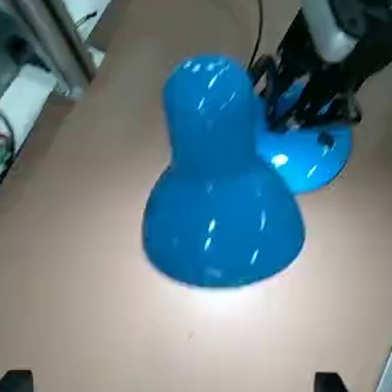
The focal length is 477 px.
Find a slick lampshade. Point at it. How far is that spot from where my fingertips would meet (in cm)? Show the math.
Where the fingertips would meet: pixel (176, 379), depth ~ 15.6 cm
Slick lampshade: pixel (222, 200), depth ~ 28.7 cm
Ahead = object depth - fingertip depth = 28.7 - 15.6 = 13.1 cm
Right of the fingertips ~ 2.0 cm
Down from the fingertips ~ -6.5 cm
Distance = sqrt(ahead**2 + right**2 + down**2) = sqrt(13.1**2 + 2.0**2 + (-6.5)**2) = 14.8 cm
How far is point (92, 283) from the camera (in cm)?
56.4
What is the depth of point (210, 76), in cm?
26.0
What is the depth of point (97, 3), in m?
0.643
